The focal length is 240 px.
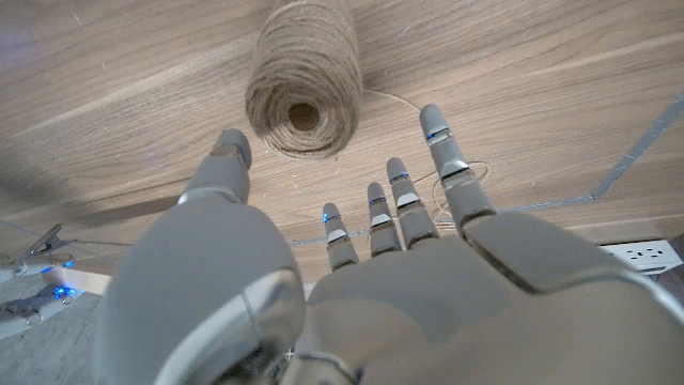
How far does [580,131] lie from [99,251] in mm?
880

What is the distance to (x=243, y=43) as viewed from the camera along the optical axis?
206 mm

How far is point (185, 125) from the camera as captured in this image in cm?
27.1

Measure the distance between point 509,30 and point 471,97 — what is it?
0.191ft

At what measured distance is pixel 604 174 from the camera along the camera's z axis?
342 mm

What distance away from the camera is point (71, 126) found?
0.271m

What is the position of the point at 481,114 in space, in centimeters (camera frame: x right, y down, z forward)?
(16.0, -8.5, 26.3)

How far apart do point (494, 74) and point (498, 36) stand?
3.3 cm

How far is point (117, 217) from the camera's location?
1.395ft

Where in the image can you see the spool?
[302, 79]

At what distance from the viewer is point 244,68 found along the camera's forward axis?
223mm

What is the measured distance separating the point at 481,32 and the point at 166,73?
0.935 ft

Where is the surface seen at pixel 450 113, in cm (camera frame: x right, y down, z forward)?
(12.5, -8.5, 26.1)

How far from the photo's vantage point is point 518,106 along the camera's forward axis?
254 mm

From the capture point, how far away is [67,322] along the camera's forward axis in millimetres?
688

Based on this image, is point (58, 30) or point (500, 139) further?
point (500, 139)

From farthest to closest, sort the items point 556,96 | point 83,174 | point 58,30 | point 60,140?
point 83,174 > point 60,140 > point 556,96 > point 58,30

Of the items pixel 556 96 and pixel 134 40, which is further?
pixel 556 96
